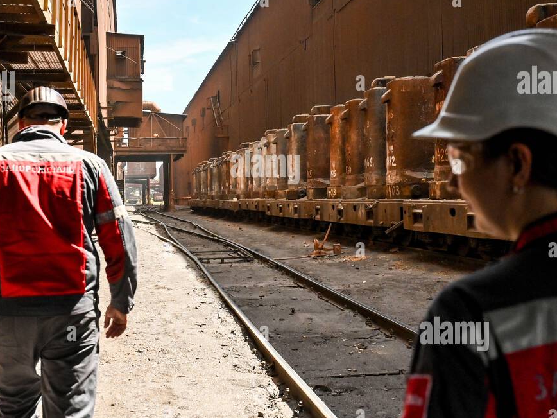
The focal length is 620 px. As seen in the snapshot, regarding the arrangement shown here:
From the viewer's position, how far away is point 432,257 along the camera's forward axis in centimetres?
1138

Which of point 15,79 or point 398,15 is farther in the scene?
point 398,15

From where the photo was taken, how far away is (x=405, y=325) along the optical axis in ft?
19.8

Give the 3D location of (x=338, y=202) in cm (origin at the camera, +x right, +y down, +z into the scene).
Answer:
(150, -16, 1549)

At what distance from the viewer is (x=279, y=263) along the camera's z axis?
1145 centimetres

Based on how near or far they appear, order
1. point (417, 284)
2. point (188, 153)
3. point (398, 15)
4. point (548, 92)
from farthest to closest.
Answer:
point (188, 153), point (398, 15), point (417, 284), point (548, 92)

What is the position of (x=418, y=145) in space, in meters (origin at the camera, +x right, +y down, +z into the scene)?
(2.88, -1.31, 12.75)

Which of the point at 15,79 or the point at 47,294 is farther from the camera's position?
the point at 15,79

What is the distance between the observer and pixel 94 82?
1895 centimetres

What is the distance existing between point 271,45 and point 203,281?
86.1 ft

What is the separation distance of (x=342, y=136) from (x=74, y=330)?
14617 millimetres

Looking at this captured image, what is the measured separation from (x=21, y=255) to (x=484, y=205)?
1906 mm

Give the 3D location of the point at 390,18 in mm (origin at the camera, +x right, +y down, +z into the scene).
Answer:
(3385, -5768, 18596)

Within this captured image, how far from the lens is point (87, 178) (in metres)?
2.54

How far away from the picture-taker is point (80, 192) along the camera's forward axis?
2474 mm

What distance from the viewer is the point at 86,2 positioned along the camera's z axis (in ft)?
69.8

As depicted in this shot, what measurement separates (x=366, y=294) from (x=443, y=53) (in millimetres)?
9356

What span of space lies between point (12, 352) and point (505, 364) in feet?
6.80

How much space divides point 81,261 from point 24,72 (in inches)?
309

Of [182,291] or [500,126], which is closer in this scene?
[500,126]

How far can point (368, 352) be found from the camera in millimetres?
5376

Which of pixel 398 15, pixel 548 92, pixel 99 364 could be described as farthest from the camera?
pixel 398 15

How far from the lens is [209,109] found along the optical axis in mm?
53316
